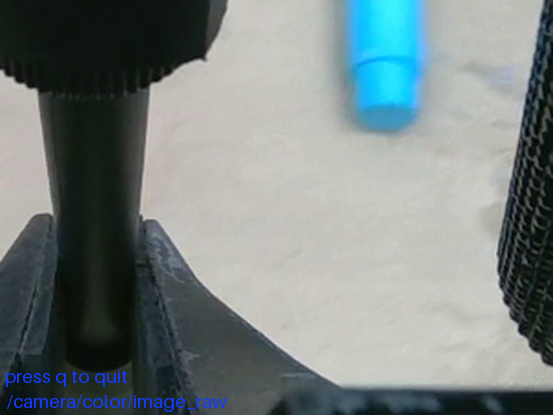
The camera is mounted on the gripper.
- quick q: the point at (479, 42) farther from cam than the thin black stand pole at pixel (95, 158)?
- yes
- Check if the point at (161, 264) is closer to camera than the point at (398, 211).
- yes
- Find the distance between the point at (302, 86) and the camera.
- approximately 14in
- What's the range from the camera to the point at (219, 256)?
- approximately 12in
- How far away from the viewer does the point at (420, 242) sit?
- approximately 13in
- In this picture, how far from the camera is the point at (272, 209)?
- approximately 13in
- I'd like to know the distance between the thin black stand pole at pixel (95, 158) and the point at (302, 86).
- approximately 11in
